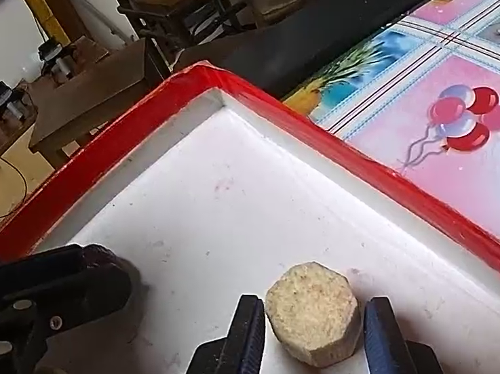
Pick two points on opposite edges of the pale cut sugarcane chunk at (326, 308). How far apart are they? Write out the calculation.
Physical size ≈ 2.6 cm
Opposite edges: (274, 335), (356, 294)
Size in pixels = √((356 - 274)² + (335 - 294)²) = 92 px
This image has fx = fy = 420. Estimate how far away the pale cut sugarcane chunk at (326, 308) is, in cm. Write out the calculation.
Depth = focal length · physical size / size in pixels = 420 · 2.6 / 92 = 11.9 cm
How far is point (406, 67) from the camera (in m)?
0.220
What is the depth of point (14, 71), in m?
1.454
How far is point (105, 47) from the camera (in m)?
1.706
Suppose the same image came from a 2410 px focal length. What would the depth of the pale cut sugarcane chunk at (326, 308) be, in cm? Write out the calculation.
Depth = focal length · physical size / size in pixels = 2410 · 2.6 / 92 = 68.1 cm
